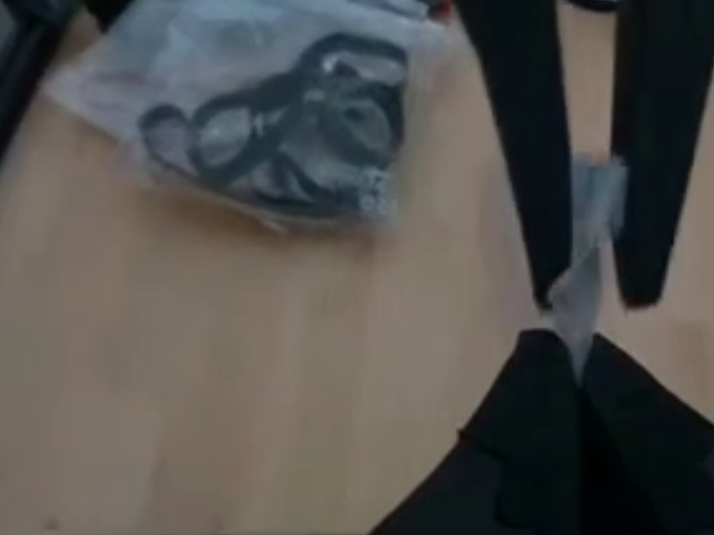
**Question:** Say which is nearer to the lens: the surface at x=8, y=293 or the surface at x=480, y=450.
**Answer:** The surface at x=480, y=450

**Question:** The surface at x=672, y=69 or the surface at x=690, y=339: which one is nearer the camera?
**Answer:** The surface at x=672, y=69

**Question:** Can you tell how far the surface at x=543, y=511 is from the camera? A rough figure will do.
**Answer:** 0.06 m

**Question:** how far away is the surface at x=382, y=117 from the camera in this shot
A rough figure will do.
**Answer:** 0.45 m

